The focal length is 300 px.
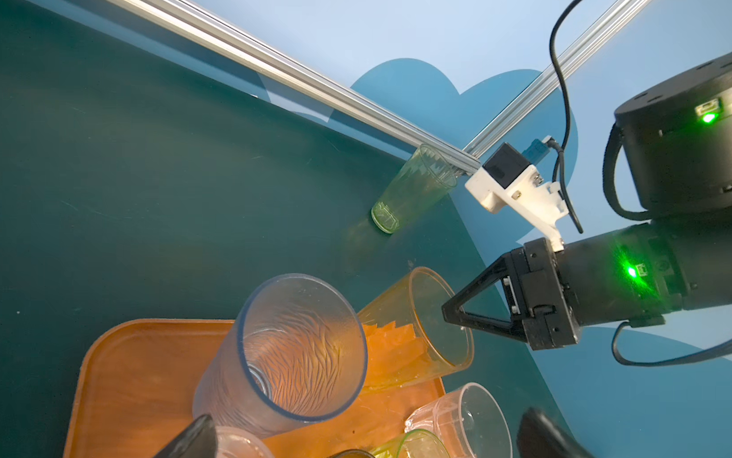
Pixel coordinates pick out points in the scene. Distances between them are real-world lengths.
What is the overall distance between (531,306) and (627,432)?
2.017ft

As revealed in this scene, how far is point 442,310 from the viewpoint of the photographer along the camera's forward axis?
0.26 metres

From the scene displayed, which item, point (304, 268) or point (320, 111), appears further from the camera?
point (320, 111)

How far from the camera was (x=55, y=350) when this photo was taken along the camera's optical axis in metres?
0.20

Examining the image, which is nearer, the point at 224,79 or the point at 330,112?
the point at 224,79

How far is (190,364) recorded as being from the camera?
242 mm

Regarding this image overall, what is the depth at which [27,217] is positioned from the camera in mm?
234

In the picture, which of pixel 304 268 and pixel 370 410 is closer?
pixel 370 410

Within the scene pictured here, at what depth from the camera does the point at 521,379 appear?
0.55 m

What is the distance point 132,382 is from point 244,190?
0.741ft

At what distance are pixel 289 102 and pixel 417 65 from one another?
0.26m

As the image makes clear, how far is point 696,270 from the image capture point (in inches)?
6.29

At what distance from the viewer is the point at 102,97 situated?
0.33 meters

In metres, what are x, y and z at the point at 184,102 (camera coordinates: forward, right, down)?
(0.403, -0.237, -0.152)

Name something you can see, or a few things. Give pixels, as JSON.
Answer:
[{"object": "tall frosted bluish glass", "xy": [287, 351]}]

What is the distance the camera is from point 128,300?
24.3cm

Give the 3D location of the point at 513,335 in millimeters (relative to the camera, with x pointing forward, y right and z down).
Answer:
(220, 111, 75)

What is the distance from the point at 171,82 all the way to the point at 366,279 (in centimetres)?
35.7
